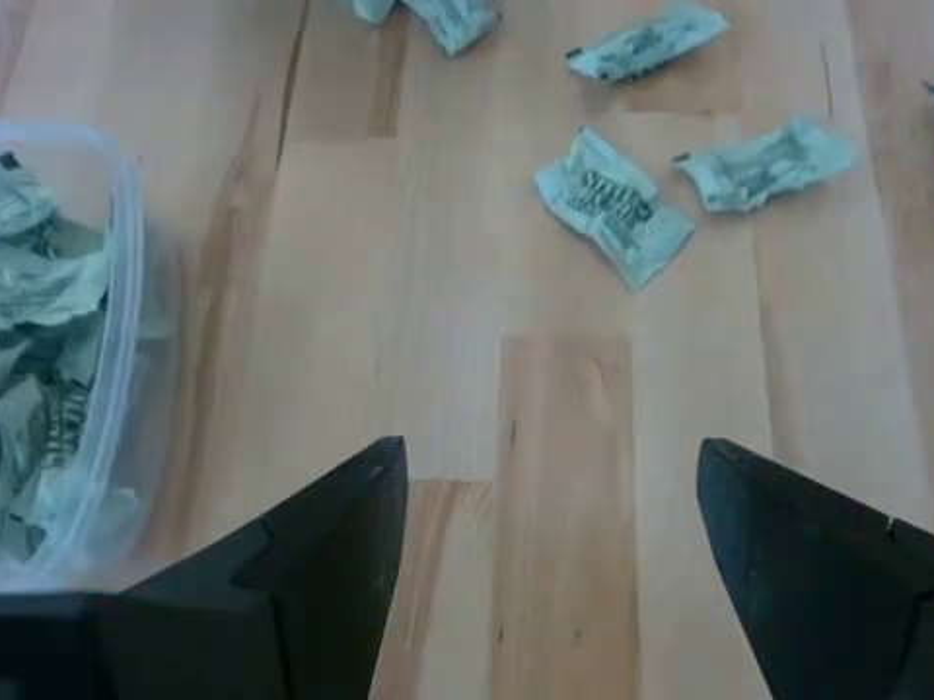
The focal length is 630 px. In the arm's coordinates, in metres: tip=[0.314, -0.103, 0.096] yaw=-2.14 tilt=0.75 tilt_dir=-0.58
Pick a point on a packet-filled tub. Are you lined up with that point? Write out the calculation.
Packet-filled tub: pixel (28, 292)
Going straight down, the gripper lands at: (529, 532)
Gap right in the picture ≈ -0.146 m
Gap up in the picture ≈ 0.062 m
Picture right, in the arm's axes = (cos(yaw), sin(yaw)) = (cos(-2.14), sin(-2.14)) = (-0.539, -0.842)
Picture up, in the arm's axes = (-sin(yaw), cos(yaw)) = (0.842, -0.539)
Move = gap right × picture right + gap up × picture up = -0.146 × (-0.539, -0.842) + 0.062 × (0.842, -0.539) = (0.131, 0.090) m
Target = tip + move = (0.314, -0.103) + (0.131, 0.090) = (0.445, -0.013) m
Length of the move = √(0.131² + 0.090²) = 0.159 m
Lined up (within 0.02 m)? 0.159 ≥ 0.02, so no
